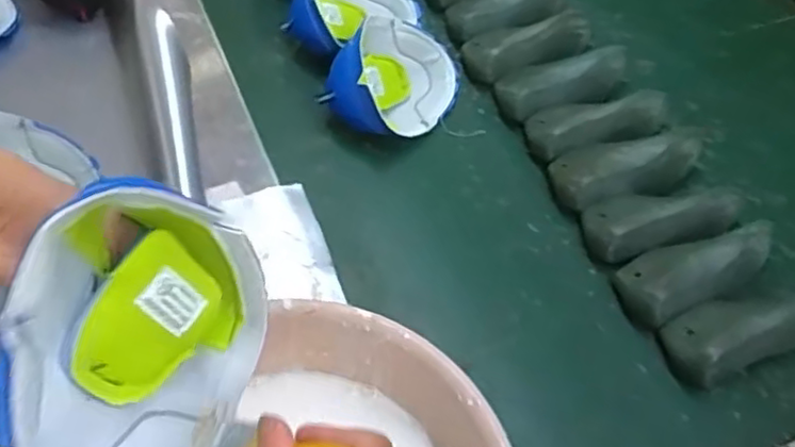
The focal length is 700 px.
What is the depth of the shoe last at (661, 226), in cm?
75.3
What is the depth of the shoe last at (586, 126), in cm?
82.7
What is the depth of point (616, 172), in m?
0.773
